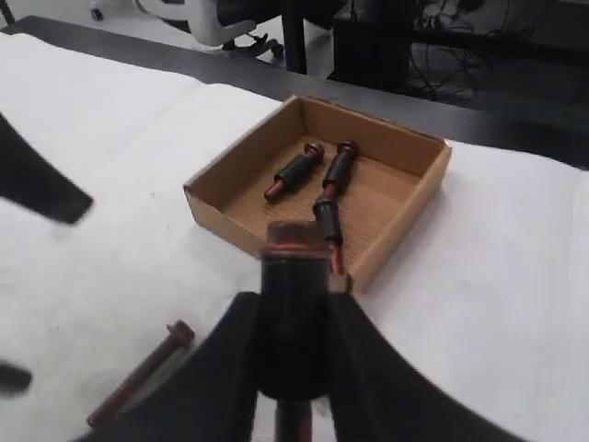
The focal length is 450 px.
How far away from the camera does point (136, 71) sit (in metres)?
0.59

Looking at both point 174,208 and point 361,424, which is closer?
point 361,424

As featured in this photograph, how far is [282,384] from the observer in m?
0.11

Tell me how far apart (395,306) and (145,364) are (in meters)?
0.17

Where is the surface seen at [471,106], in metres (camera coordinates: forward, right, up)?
(1.790, 0.696, 0.371)

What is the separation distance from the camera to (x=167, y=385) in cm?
7.4

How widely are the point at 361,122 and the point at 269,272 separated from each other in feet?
1.04

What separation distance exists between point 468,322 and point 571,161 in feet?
0.67

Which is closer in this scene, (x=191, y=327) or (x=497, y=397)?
(x=497, y=397)

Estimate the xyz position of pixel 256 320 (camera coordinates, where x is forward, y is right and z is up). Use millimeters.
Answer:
(100, -8, -26)

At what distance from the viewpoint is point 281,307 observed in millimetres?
108

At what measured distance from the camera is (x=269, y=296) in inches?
4.32

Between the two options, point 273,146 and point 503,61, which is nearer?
point 273,146

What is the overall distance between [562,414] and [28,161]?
0.30m

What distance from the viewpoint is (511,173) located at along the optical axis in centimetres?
39.6

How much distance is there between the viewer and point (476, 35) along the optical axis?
2.06 metres

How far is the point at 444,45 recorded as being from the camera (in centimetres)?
209.0

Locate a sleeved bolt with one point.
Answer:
(292,276)
